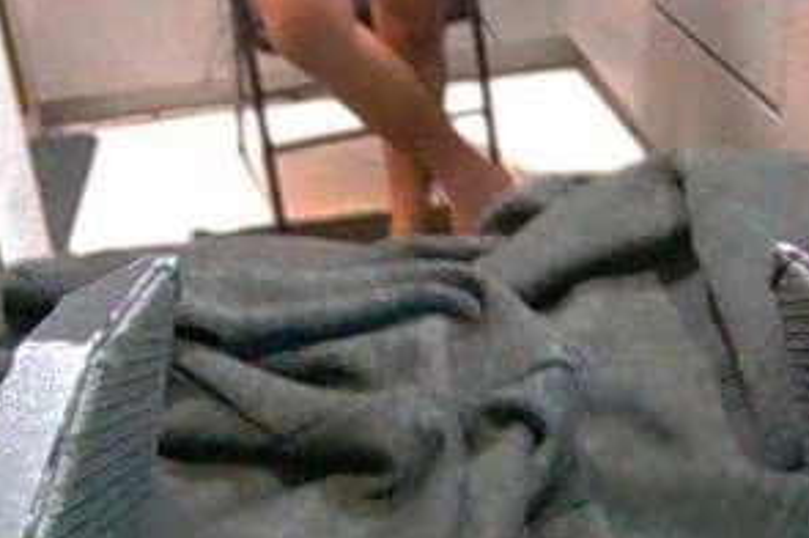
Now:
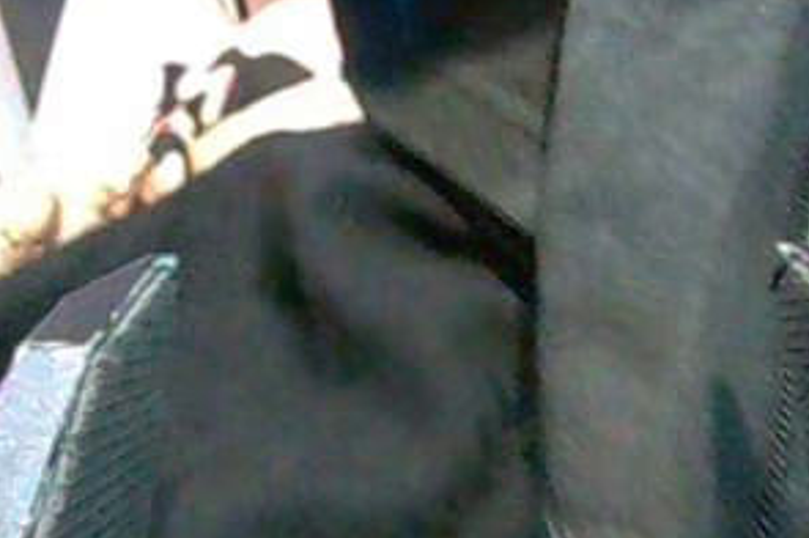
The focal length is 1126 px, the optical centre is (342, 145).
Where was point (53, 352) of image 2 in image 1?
on the gripper
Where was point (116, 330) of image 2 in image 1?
on the gripper
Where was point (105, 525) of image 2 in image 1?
on the gripper
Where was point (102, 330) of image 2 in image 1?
on the gripper
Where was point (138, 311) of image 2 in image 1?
on the gripper
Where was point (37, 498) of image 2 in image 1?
on the gripper
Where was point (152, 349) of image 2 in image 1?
on the gripper
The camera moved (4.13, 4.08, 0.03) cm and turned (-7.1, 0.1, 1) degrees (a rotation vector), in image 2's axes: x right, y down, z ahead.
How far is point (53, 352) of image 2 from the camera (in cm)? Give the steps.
In image 1: it moves with the camera, so can't triangulate
Depth by eye ≈ 9.2 cm
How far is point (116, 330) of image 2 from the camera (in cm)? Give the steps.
In image 1: it moves with the camera, so can't triangulate
Depth by eye ≈ 9.4 cm
